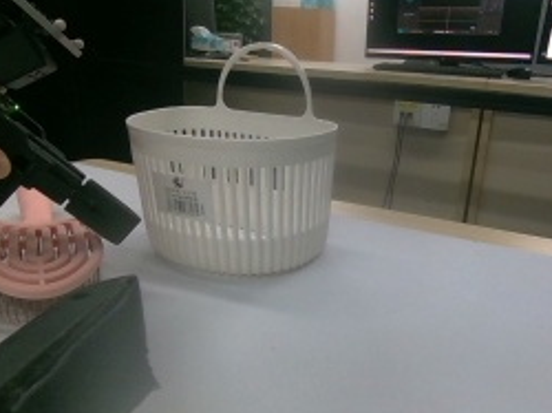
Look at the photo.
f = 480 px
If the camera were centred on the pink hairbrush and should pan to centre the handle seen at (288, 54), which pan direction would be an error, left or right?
Left
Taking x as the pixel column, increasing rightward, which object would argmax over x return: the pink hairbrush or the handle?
The handle
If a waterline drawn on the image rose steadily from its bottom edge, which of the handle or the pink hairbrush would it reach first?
The pink hairbrush
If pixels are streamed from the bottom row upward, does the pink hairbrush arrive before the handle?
Yes
